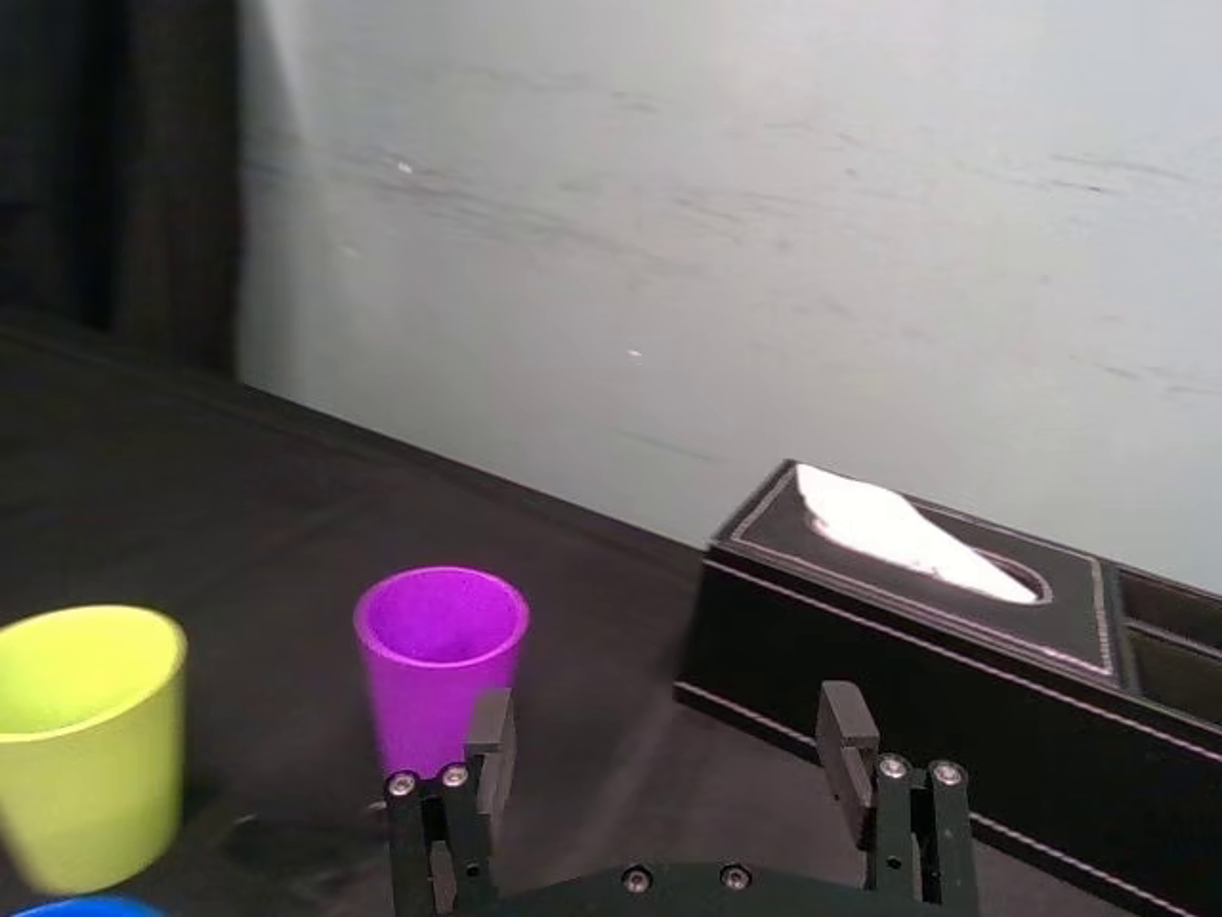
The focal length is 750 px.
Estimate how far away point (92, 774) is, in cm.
23.0
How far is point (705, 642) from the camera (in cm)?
36.4
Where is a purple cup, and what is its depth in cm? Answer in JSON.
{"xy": [440, 629], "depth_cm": 32.8}
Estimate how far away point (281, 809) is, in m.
0.298
